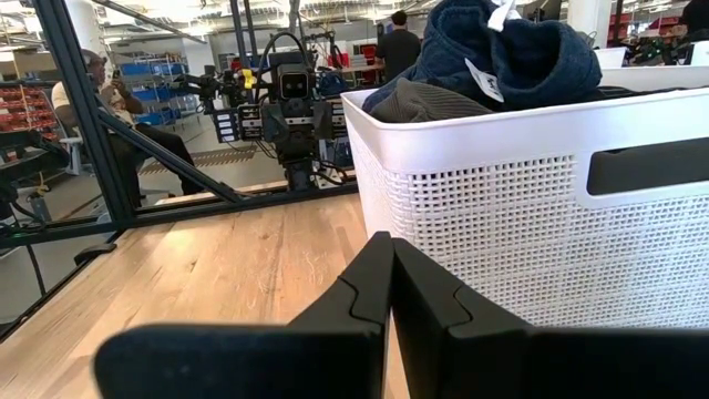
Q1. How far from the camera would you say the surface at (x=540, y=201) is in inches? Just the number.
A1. 7.2

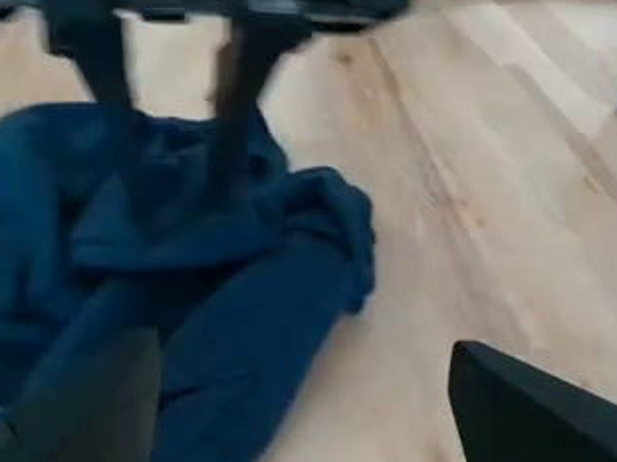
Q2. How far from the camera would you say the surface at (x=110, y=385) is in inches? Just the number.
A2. 3.1

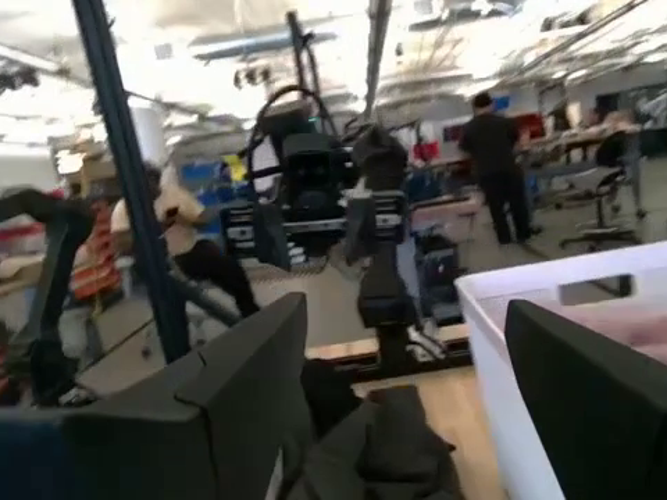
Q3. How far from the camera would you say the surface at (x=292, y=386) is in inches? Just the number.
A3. 3.8

